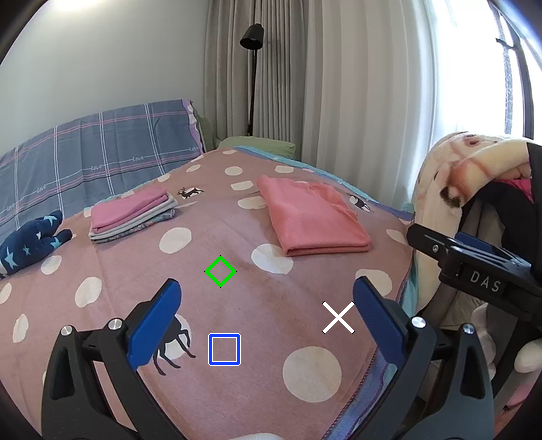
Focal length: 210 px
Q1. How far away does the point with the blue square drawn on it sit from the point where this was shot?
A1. 7.9 inches

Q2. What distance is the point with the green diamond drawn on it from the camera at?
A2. 12.0 inches

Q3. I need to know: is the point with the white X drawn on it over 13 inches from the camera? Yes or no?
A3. No

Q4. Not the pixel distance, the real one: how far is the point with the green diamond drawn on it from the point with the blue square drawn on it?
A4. 5.0 inches

